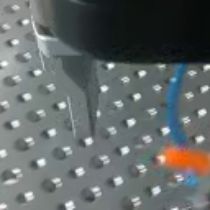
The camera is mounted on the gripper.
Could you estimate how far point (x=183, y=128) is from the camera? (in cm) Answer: 28.1 cm
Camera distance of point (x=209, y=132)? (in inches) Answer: 11.1 in
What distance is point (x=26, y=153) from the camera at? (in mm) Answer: 261 mm
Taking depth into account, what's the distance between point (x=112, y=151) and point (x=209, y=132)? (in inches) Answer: 2.3 in
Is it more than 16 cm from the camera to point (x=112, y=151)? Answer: yes
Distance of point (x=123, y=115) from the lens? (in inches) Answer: 11.2 in
